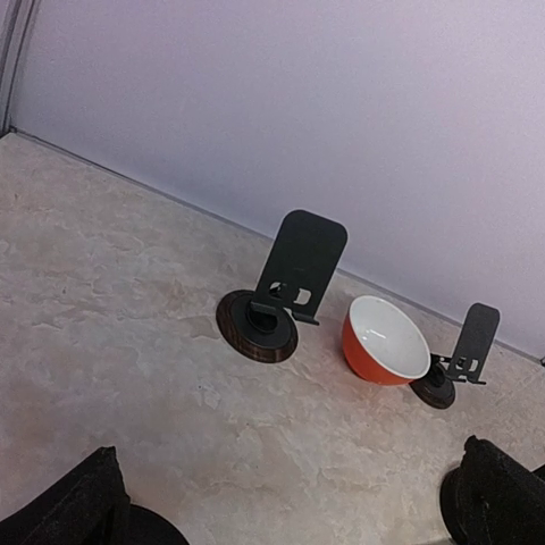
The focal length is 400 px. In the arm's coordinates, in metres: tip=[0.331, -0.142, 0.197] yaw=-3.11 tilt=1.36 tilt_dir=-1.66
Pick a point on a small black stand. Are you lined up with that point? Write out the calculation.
Small black stand: at (257, 326)
Going straight down, the gripper lands: below the picture
Error right in the picture ≈ 0.067 m
Error up in the picture ≈ 0.231 m
Picture right, in the arm's axes = (cos(yaw), sin(yaw)) = (cos(-3.11), sin(-3.11)) = (-1.000, -0.032)
Picture up, in the arm's axes = (-sin(yaw), cos(yaw)) = (0.032, -1.000)
Move = error right * picture right + error up * picture up = 0.067 * (-1.000, -0.032) + 0.231 * (0.032, -1.000) = (-0.060, -0.233) m
Goal = tip + move = (0.331, -0.142) + (-0.060, -0.233) = (0.271, -0.375) m
Length of the move = sqrt((-0.060)^2 + (-0.233)^2) = 0.241 m
Lined up (within 0.02 m)? 0.241 >= 0.02, so no
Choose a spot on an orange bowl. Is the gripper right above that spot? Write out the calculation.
Orange bowl: at (383, 343)
Going straight down, the gripper lands: below the picture
Error right in the picture ≈ 0.231 m
Error up in the picture ≈ 0.267 m
Picture right, in the arm's axes = (cos(yaw), sin(yaw)) = (cos(-3.11), sin(-3.11)) = (-1.000, -0.032)
Picture up, in the arm's axes = (-sin(yaw), cos(yaw)) = (0.032, -1.000)
Move = error right * picture right + error up * picture up = 0.231 * (-1.000, -0.032) + 0.267 * (0.032, -1.000) = (-0.222, -0.274) m
Goal = tip + move = (0.331, -0.142) + (-0.222, -0.274) = (0.109, -0.416) m
Length of the move = sqrt((-0.222)^2 + (-0.274)^2) = 0.353 m
Lined up (within 0.02 m)? 0.353 >= 0.02, so no
